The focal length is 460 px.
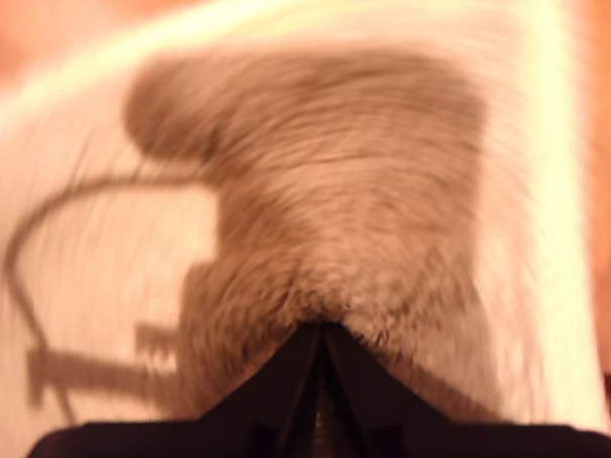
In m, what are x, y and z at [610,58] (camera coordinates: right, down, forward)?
(0.079, -0.044, 0.118)

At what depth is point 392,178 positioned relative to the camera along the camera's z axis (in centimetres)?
12.6

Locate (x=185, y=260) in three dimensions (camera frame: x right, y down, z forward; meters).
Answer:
(-0.036, 0.009, 0.137)

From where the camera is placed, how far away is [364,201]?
5.00 inches

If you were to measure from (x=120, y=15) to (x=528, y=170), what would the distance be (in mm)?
126

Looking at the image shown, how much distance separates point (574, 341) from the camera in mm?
122

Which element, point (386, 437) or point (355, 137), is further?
point (355, 137)

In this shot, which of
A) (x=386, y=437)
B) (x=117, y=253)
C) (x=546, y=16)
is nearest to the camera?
(x=386, y=437)

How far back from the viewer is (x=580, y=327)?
122mm

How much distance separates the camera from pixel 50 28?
0.145 metres

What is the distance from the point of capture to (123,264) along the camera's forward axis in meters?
0.140

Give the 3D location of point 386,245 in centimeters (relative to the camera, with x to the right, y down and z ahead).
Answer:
(2.2, 0.4, 12.7)

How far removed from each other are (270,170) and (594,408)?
0.109m

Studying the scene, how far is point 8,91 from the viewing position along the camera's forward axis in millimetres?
147

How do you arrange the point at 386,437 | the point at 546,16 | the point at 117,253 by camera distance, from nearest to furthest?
1. the point at 386,437
2. the point at 546,16
3. the point at 117,253

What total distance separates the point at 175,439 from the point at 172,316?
0.087 metres

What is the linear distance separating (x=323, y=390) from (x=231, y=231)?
5.1 centimetres

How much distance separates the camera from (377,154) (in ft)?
0.415

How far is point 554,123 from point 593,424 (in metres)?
0.081

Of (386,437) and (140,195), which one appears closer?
(386,437)

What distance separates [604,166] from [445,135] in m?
0.041

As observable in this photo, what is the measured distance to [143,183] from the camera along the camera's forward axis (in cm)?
13.8
